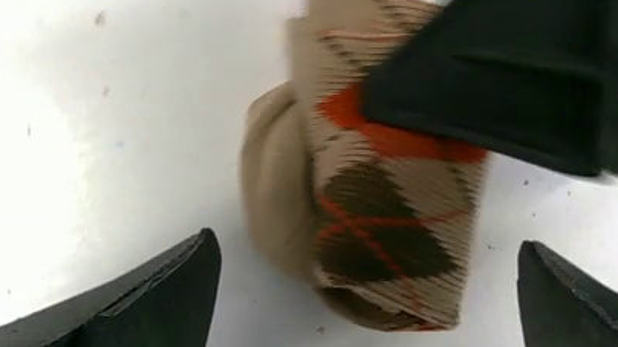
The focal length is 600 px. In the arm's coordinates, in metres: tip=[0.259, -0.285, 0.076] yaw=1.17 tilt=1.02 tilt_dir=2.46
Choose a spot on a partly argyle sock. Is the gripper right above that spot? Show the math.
Partly argyle sock: at (386, 196)
Going straight down, the gripper lands at: (337, 248)
Offset right in the picture ≈ 0.012 m
Offset up in the picture ≈ 0.015 m
Picture right, in the arm's axes = (cos(yaw), sin(yaw)) = (cos(1.17), sin(1.17)) = (0.390, 0.921)
Picture up, in the arm's axes = (-sin(yaw), cos(yaw)) = (-0.921, 0.390)
Move = offset right × picture right + offset up × picture up = 0.012 × (0.390, 0.921) + 0.015 × (-0.921, 0.390) = (-0.009, 0.017) m
New position = tip + move = (0.259, -0.285) + (-0.009, 0.017) = (0.250, -0.268) m
Distance to move = √((-0.009)² + 0.017²) = 0.019 m
Lined up (within 0.02 m)? 0.019 < 0.02, so yes
